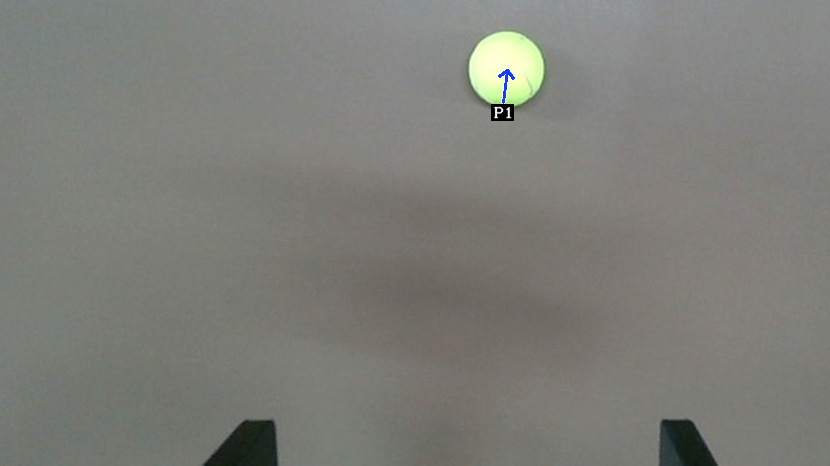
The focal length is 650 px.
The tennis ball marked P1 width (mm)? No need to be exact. 67 millimetres
